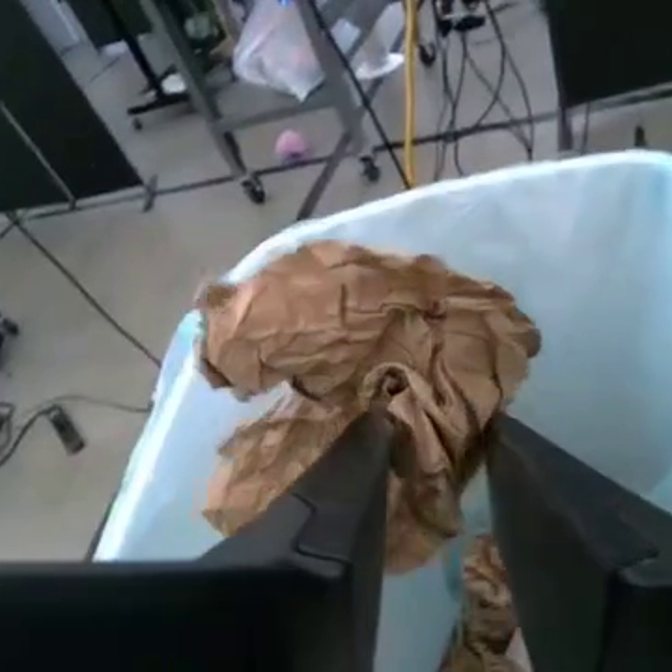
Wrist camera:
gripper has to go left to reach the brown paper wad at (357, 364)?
yes
